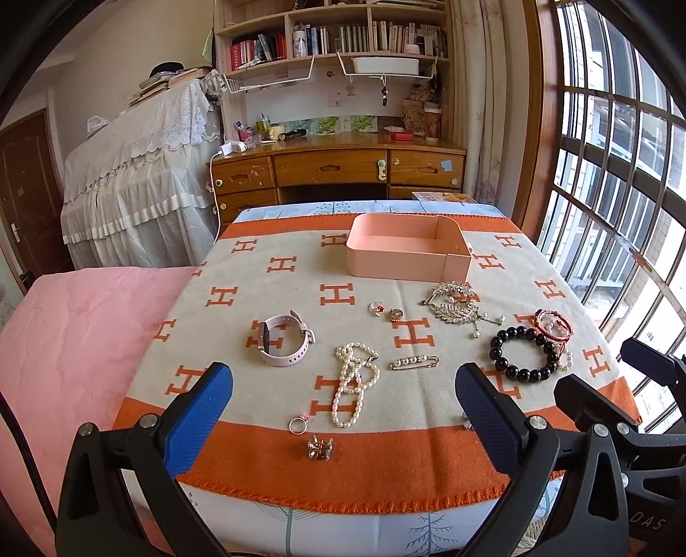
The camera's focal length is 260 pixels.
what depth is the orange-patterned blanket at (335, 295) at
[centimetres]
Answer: Somewhere near 35.7 cm.
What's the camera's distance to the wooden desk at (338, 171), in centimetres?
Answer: Roughly 104.3 cm.
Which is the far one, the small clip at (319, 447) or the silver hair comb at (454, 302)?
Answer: The silver hair comb, it's more distant.
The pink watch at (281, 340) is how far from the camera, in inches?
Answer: Roughly 11.9 in from the viewpoint.
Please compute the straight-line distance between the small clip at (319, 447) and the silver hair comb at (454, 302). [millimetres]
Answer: Roughly 247 mm in a straight line.
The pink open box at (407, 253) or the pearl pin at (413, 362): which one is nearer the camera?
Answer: The nearer one is the pearl pin.
